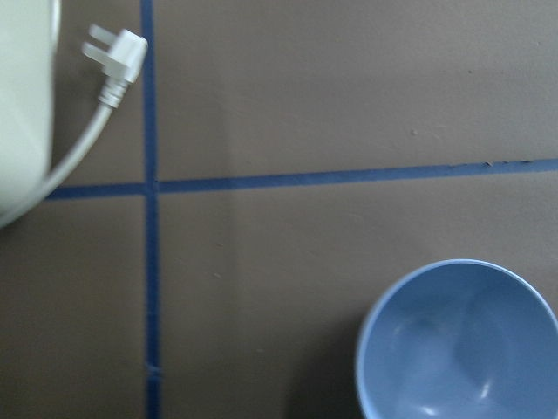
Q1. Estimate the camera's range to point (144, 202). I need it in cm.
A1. about 30.1cm

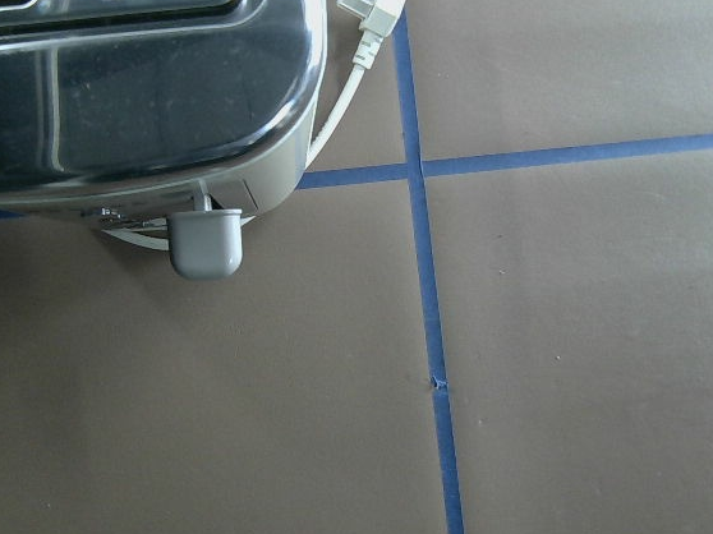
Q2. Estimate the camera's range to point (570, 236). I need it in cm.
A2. about 37.5cm

